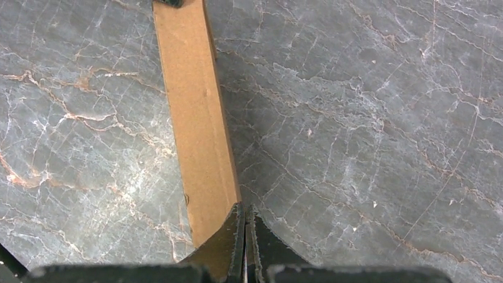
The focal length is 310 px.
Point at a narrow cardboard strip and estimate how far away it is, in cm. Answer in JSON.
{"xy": [211, 187], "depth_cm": 15.2}
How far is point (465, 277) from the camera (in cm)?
23.0
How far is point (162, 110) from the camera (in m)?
0.241
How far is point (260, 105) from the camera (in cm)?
23.9
